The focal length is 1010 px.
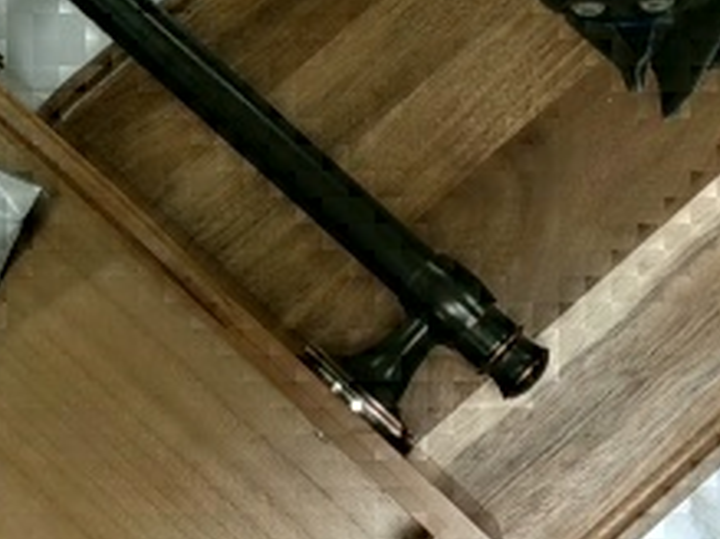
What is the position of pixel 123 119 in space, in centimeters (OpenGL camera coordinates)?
(-10.5, 6.7, -46.4)

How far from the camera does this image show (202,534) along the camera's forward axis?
1.367 feet

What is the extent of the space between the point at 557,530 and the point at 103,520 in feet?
0.61

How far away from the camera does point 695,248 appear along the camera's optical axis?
1.403ft

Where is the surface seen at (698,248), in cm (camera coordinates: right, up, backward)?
(14.6, 0.9, -42.7)

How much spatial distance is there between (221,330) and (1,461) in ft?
0.47

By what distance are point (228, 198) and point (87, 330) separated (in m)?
0.08

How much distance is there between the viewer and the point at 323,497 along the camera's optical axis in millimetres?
413

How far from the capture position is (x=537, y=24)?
452 mm

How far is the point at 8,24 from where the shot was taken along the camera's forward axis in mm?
480

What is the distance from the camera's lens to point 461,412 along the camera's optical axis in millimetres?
428

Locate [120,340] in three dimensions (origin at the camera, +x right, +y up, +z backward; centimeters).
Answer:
(-9.8, -2.9, -43.0)

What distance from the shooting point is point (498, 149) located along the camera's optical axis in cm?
44.5

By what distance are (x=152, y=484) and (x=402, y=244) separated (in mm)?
146

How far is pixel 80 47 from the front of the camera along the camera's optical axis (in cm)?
47.6

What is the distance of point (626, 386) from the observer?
0.42 meters

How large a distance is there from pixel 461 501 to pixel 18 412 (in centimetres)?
18.9

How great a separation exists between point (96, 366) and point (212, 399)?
5.0 centimetres
